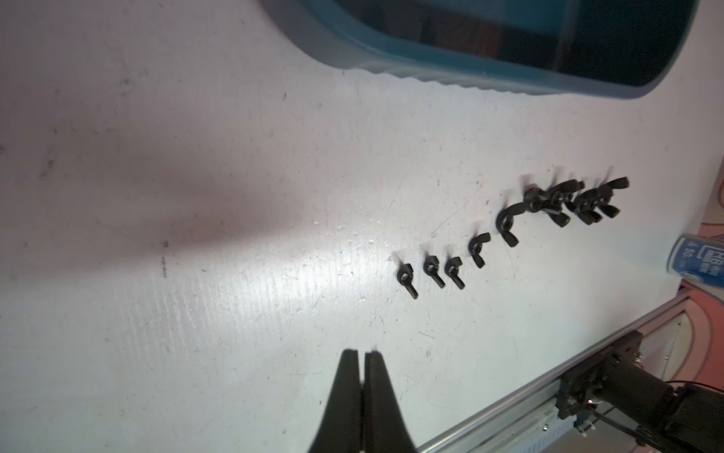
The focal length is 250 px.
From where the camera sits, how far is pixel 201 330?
0.447ft

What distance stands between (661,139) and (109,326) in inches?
20.39

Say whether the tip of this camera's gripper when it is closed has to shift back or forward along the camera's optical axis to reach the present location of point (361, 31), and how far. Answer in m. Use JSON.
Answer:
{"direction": "back", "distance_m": 0.022}

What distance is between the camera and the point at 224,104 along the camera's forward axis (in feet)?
0.380

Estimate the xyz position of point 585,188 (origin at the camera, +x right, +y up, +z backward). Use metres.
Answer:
(0.224, 0.032, -0.254)

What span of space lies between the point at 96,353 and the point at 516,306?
1.020 feet

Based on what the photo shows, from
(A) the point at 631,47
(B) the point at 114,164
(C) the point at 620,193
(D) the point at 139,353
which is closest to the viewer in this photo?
(B) the point at 114,164

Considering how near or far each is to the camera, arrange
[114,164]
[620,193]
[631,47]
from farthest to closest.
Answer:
[620,193]
[631,47]
[114,164]

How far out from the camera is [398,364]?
204 mm

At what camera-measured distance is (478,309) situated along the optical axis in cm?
23.0

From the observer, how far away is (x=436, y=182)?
0.176 meters

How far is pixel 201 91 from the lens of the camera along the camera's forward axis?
111mm

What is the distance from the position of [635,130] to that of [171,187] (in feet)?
1.352

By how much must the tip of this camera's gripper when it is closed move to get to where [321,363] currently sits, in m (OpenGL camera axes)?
(-0.029, -0.040, -0.078)

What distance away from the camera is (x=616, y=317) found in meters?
0.364

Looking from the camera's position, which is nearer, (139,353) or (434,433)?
(139,353)

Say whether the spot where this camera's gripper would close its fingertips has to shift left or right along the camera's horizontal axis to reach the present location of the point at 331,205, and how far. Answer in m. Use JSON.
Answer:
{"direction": "left", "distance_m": 0.019}

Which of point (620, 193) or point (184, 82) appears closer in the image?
point (184, 82)

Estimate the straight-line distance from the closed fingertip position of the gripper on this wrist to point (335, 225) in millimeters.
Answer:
77

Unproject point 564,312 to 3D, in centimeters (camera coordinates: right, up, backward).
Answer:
(23.6, -9.8, -29.7)

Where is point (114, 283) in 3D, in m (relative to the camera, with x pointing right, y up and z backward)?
(-0.114, -0.026, -0.115)

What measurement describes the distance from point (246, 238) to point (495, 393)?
0.302 meters

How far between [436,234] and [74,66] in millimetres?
197

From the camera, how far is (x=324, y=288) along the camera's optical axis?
16.0 centimetres

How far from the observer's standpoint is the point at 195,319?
0.438 ft

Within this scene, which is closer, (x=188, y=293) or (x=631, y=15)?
(x=188, y=293)

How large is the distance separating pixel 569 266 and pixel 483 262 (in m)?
0.156
